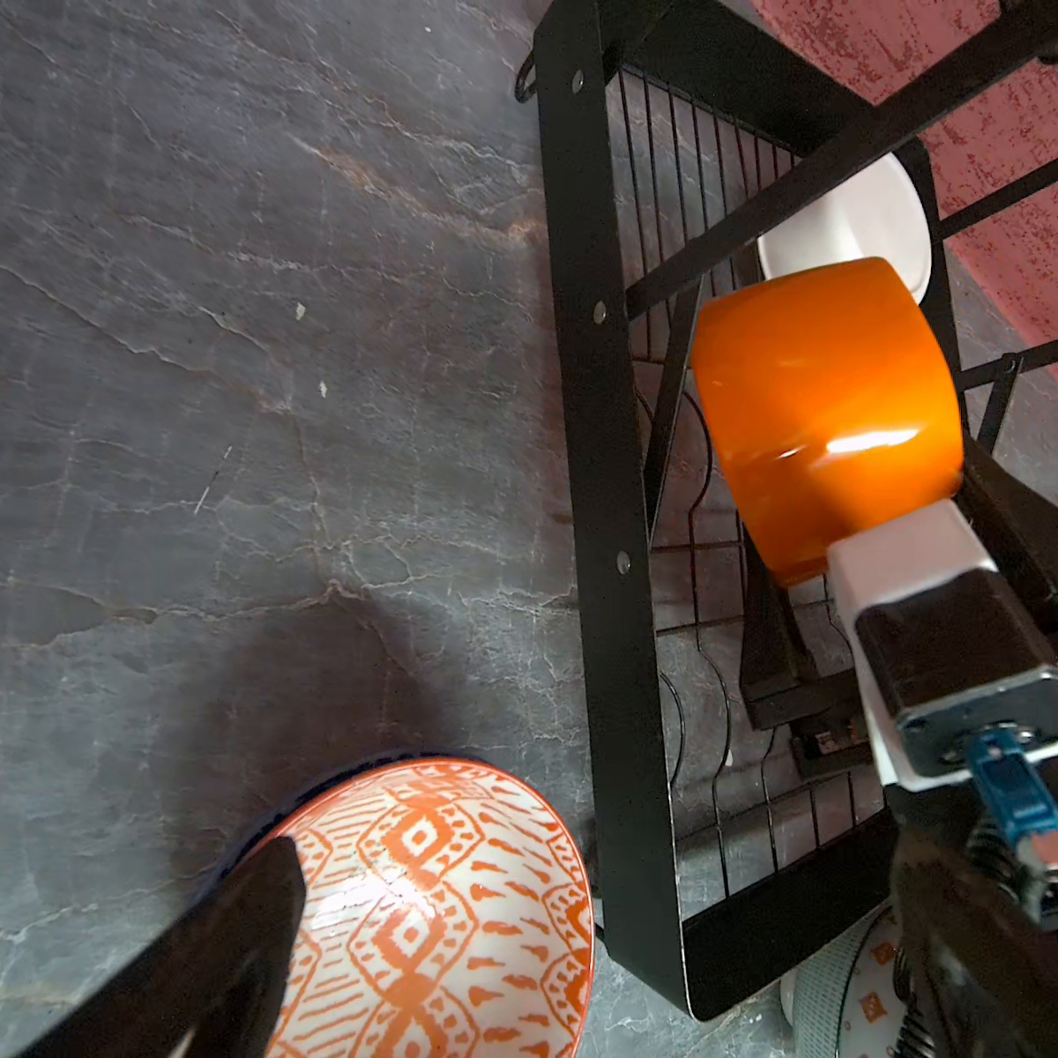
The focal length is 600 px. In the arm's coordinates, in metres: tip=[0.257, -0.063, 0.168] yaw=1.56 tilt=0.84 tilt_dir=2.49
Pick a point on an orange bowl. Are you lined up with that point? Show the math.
Orange bowl: pixel (819, 365)
Where the gripper would land, going straight down: (413, 769)
Gap right in the image ≈ 0.108 m
Gap up in the image ≈ 0.115 m
Image right, in the arm's axes = (cos(yaw), sin(yaw)) = (cos(1.56), sin(1.56)) = (0.011, 1.000)
Image up, in the arm's axes = (-sin(yaw), cos(yaw)) = (-1.000, 0.011)
Move = gap right · image right + gap up · image up = 0.108 · (0.011, 1.000) + 0.115 · (-1.000, 0.011) = (-0.114, 0.109) m
New position = tip + move = (0.257, -0.063) + (-0.114, 0.109) = (0.143, 0.046) m
Distance to move = √((-0.114)² + 0.109²) = 0.158 m
Lined up (within 0.02 m)? 0.158 ≥ 0.02, so no
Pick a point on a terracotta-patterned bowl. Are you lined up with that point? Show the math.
Terracotta-patterned bowl: pixel (443, 949)
Where the gripper would land, going straight down: (413, 769)
Gap right in the image ≈ 0.027 m
Gap up in the image ≈ -0.066 m
Image right, in the arm's axes = (cos(yaw), sin(yaw)) = (cos(1.56), sin(1.56)) = (0.011, 1.000)
Image up, in the arm's axes = (-sin(yaw), cos(yaw)) = (-1.000, 0.011)
Move = gap right · image right + gap up · image up = 0.027 · (0.011, 1.000) + (-0.066) · (-1.000, 0.011) = (0.066, 0.026) m
New position = tip + move = (0.257, -0.063) + (0.066, 0.026) = (0.323, -0.037) m
Distance to move = √(0.066² + 0.026²) = 0.071 m
Lined up (within 0.02 m)? 0.071 ≥ 0.02, so no
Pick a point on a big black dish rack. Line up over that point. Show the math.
Big black dish rack: pixel (702, 134)
Where the gripper would land, going straight down: (413, 769)
Gap right in the image ≈ 0.186 m
Gap up in the image ≈ 0.326 m
Image right, in the arm's axes = (cos(yaw), sin(yaw)) = (cos(1.56), sin(1.56)) = (0.011, 1.000)
Image up, in the arm's axes = (-sin(yaw), cos(yaw)) = (-1.000, 0.011)
Move = gap right · image right + gap up · image up = 0.186 · (0.011, 1.000) + 0.326 · (-1.000, 0.011) = (-0.324, 0.190) m
New position = tip + move = (0.257, -0.063) + (-0.324, 0.190) = (-0.067, 0.127) m
Distance to move = √((-0.324)² + 0.190²) = 0.376 m
Already lined up (within 0.02 m)? 0.376 ≥ 0.02, so no
